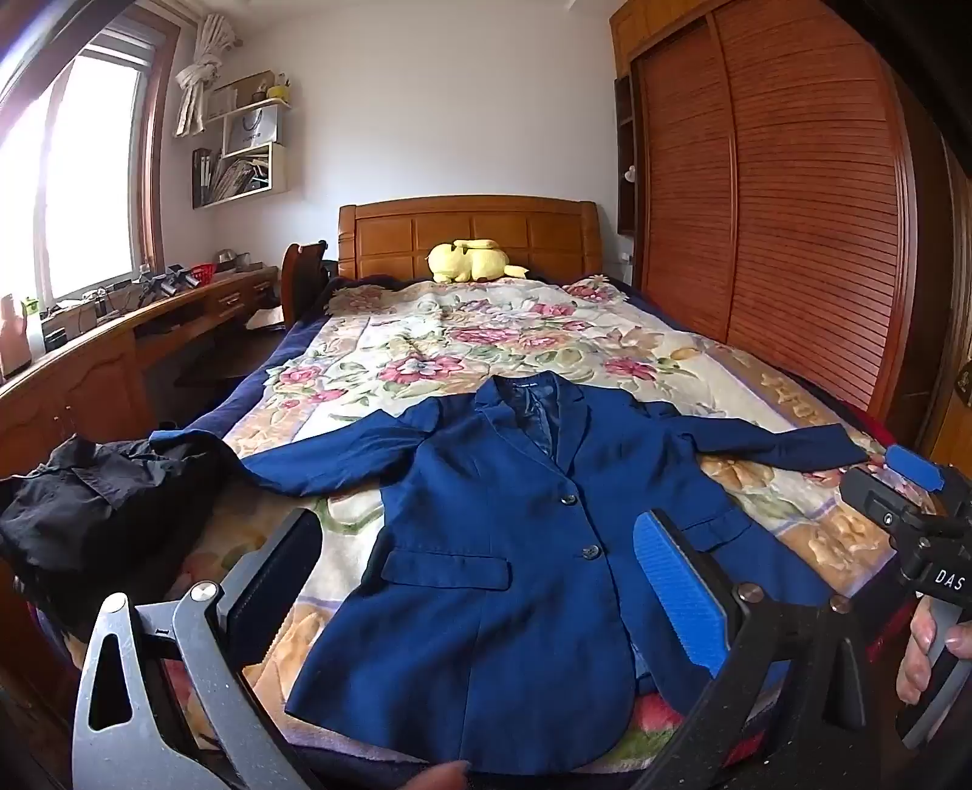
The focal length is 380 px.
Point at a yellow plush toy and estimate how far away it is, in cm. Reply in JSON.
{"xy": [460, 262], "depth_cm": 163.5}
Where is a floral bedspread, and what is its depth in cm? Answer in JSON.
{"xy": [389, 349], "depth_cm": 103.3}
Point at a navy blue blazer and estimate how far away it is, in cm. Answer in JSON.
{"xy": [501, 634], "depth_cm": 27.9}
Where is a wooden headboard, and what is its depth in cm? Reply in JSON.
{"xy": [551, 237], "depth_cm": 185.3}
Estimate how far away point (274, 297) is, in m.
1.673
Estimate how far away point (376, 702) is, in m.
0.204
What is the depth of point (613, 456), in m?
0.538
